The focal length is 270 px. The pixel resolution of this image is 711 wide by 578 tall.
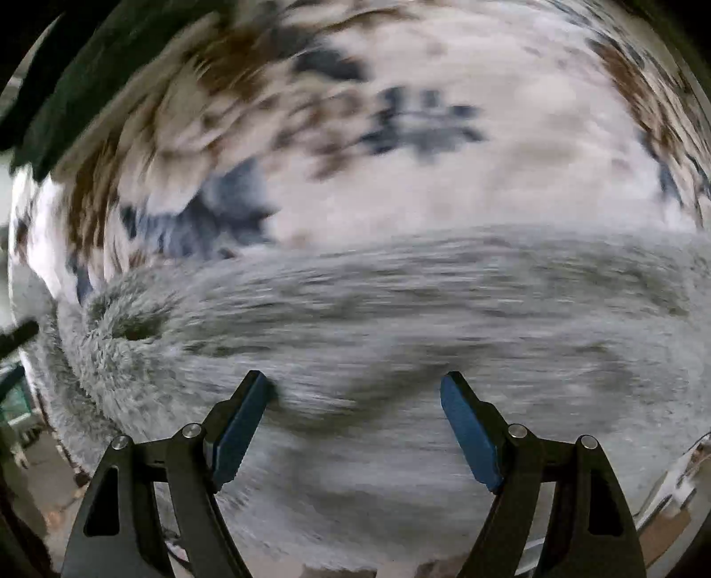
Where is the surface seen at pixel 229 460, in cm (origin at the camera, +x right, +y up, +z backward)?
(-3.8, -5.0, -6.9)

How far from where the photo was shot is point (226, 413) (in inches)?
3.21

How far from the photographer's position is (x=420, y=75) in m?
0.099

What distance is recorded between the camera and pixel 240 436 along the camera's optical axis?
8.2 centimetres

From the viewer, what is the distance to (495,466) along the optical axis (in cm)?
5.7

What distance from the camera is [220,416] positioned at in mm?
79

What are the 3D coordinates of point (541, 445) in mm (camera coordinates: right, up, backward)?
(55, -42, -57)

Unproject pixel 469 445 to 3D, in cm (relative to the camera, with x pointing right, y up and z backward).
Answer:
(3.9, -4.8, -7.6)

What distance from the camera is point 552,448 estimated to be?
0.057 meters

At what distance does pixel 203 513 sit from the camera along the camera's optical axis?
3.9 cm

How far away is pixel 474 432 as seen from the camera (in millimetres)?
74

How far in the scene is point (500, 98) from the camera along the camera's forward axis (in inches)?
3.66

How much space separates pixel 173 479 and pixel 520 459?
91 mm
